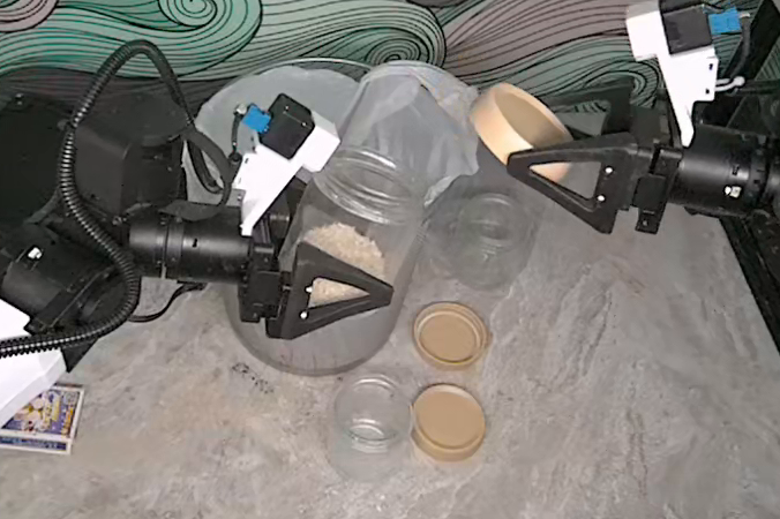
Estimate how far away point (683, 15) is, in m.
0.51
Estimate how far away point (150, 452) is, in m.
0.92
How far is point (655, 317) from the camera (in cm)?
102.8
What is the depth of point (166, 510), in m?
0.87
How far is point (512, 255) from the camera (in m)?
1.00
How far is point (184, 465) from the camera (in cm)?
90.6
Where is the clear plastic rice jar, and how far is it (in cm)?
(490, 238), 99.5 cm
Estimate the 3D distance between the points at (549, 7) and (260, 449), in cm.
69.2
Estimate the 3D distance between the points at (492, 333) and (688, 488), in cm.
25.6
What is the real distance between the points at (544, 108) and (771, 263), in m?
0.18
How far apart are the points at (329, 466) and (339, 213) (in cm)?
38.1
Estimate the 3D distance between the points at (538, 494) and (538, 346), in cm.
18.1
